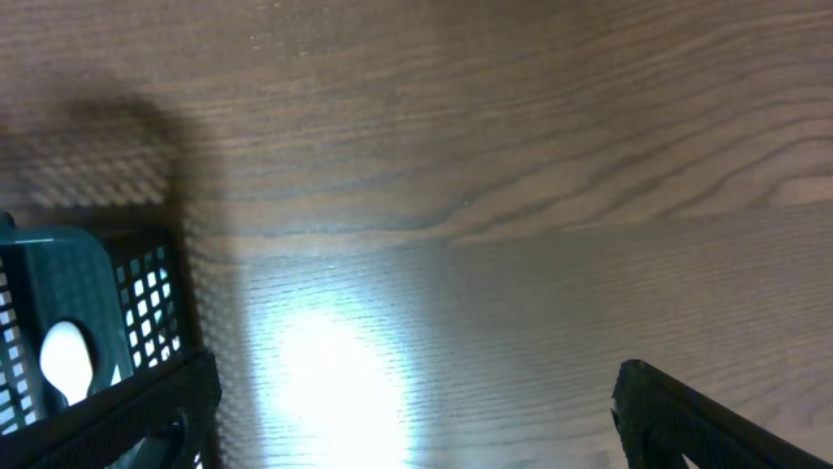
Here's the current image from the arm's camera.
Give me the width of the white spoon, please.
33 millimeters
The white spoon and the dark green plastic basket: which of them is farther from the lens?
the white spoon
